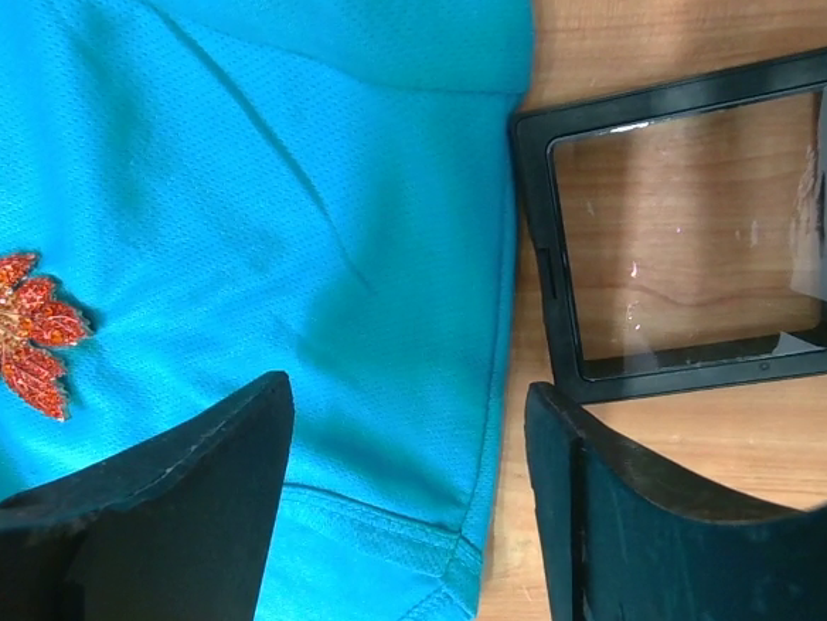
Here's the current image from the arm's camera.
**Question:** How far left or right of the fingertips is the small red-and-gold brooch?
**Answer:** Left: 106mm.

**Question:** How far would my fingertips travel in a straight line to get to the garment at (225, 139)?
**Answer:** ~72mm.

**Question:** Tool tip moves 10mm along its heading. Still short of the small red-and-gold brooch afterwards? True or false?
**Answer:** True.

